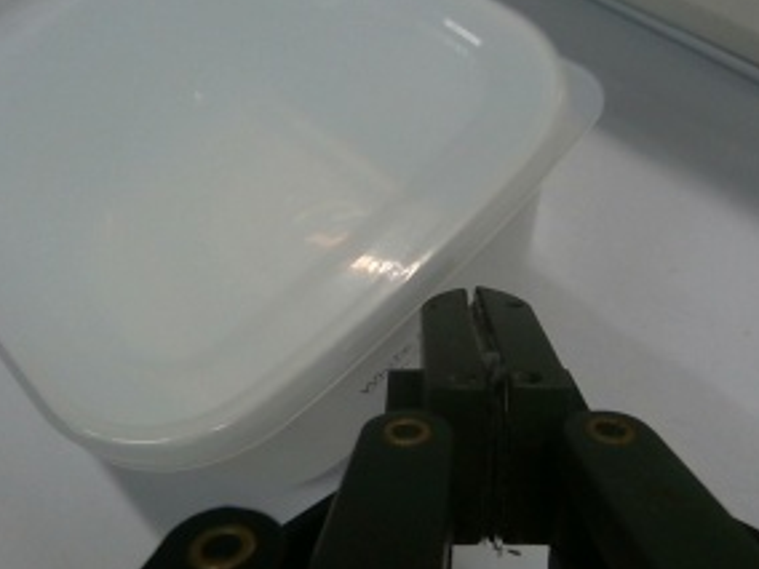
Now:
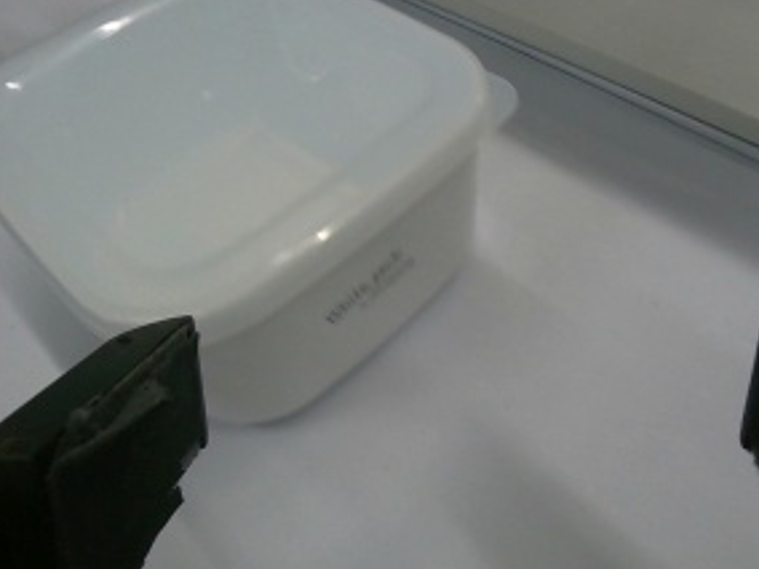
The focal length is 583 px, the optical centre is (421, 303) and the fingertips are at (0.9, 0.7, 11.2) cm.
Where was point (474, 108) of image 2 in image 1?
[552, 114]
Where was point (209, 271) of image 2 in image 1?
[227, 360]
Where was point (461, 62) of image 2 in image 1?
[531, 50]
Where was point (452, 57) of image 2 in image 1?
[521, 43]
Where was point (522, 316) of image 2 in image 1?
[586, 347]
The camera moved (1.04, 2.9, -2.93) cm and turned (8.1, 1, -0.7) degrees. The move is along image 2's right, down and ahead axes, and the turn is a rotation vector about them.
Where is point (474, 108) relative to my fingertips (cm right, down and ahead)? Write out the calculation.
In image 1: (552, 114)
Lens distortion: small
Without the rotation = (552, 114) rotated by (-8.1, -1, 0.7) degrees = (539, 204)
Disparity in y = 204 - 108 = 96 px
Pixels from centre = 204 - 303 = -99 px
Depth = (focal length × move down - pixels from centre × move ahead) / disparity = (583 × 2.9 - (-99) × (-2.93)) / 96 = (1690.7 - 290.07) / 96 = 1400.63 / 96 = 14.6 cm
Right of the camera = (x - centre x) × depth / focal length = (474 - 421) × 14.6 / 583 = 1.3 cm
Down from the camera = (y - centre y) × depth / focal length = (108 - 303) × 14.6 / 583 = -4.9 cm
From the fingertips = (right, down, depth) - fingertips = (1.3, -4.9, 14.6) - (0.9, 0.7, 11.2) = (0.4, -5.6, 3.4) cm
If I closed now, would that point be between the fingertips? no
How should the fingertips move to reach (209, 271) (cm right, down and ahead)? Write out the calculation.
In image 1: (227, 360)
Lens distortion: small
Without the rotation = (227, 360) rotated by (-8.1, -1, 0.7) degrees = (210, 443)
Disparity in y = 443 - 271 = 172 px
Pixels from centre = 443 - 303 = 140 px
Depth = (focal length × move down - pixels from centre × move ahead) / disparity = (583 × 2.9 - 140 × (-2.93)) / 172 = (1690.7 - (-410.2)) / 172 = 2100.9 / 172 = 12.2 cm
Right of the camera = (x - centre x) × depth / focal length = (209 - 421) × 12.2 / 583 = -4.4 cm
Down from the camera = (y - centre y) × depth / focal length = (271 - 303) × 12.2 / 583 = -0.7 cm
From the fingertips = (right, down, depth) - fingertips = (-4.4, -0.7, 12.2) - (0.9, 0.7, 11.2) = (-5.3, -1.4, 1.0) cm
If I closed now, would that point be between the fingertips? no
